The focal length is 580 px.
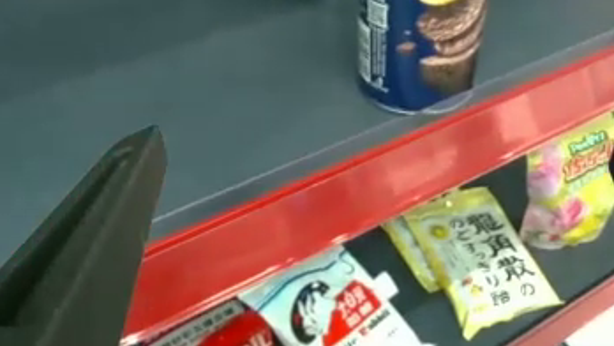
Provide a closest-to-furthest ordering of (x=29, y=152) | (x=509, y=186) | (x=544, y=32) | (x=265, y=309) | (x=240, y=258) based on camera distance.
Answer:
(x=240, y=258), (x=29, y=152), (x=544, y=32), (x=265, y=309), (x=509, y=186)

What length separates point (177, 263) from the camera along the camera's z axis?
0.263 meters

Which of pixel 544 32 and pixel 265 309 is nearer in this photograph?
pixel 544 32

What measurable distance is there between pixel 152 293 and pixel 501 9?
277 mm

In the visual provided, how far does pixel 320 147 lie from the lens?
29.1 centimetres

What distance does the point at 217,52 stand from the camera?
367 mm

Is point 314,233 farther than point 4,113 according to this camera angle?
No

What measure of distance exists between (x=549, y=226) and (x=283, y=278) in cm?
33.5

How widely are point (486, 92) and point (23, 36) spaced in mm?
300

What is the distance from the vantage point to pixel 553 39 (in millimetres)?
342

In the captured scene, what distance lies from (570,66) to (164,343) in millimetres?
509

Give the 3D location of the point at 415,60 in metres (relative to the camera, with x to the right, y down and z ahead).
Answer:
(0.054, -0.054, 0.281)

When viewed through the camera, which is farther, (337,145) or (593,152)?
(593,152)

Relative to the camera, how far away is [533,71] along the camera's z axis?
325 mm

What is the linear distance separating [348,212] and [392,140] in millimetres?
43

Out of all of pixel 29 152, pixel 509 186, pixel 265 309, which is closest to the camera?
pixel 29 152

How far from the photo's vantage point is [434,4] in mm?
260

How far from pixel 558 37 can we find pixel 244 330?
17.10 inches

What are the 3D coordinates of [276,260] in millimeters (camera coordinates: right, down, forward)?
(-14, 43, 284)

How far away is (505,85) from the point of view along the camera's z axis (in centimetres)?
31.9

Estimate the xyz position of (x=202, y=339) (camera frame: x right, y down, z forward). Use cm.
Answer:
(-11.0, 18.0, 63.4)

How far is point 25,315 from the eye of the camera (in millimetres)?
87

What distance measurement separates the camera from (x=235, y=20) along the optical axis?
39.3cm
